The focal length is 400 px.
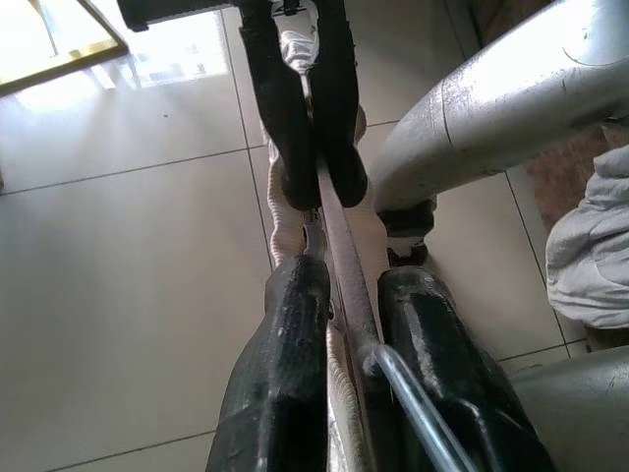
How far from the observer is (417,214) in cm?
48.9

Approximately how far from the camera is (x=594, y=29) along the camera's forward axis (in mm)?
246

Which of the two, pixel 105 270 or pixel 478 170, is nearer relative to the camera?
pixel 478 170

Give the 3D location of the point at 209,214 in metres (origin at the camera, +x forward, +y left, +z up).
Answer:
(0.858, 0.235, 0.046)

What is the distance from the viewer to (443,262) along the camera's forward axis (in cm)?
85.3

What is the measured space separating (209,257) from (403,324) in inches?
31.94

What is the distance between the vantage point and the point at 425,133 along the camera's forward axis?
0.352m

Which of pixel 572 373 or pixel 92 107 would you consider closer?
pixel 572 373

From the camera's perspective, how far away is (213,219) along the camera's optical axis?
0.856 m

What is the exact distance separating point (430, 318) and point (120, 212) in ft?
2.974

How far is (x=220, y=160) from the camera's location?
88.1 centimetres

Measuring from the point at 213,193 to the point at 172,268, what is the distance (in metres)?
0.183

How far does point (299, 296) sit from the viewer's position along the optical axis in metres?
0.073

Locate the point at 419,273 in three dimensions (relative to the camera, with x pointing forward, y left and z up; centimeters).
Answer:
(8.3, -2.1, -0.8)

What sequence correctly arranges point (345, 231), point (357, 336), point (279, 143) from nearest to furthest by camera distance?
point (357, 336)
point (345, 231)
point (279, 143)

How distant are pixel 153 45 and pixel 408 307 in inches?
41.87

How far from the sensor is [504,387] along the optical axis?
61 millimetres
